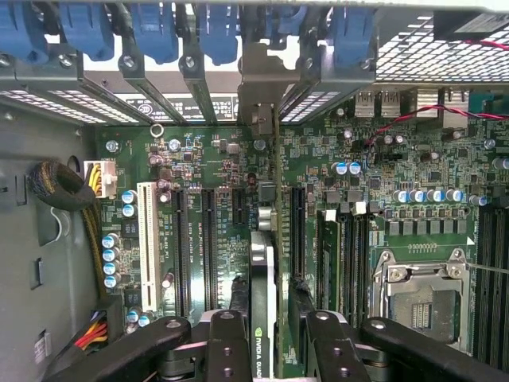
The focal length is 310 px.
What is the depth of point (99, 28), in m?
0.091
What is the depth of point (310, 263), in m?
0.225
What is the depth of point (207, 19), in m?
0.093
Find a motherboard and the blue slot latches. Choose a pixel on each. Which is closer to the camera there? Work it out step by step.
Motherboard: at (206, 200), depth ≈ 21.7 cm
Blue slot latches: at (150, 32), depth ≈ 9.1 cm
Depths: 9.1 < 21.7
Closer: blue slot latches
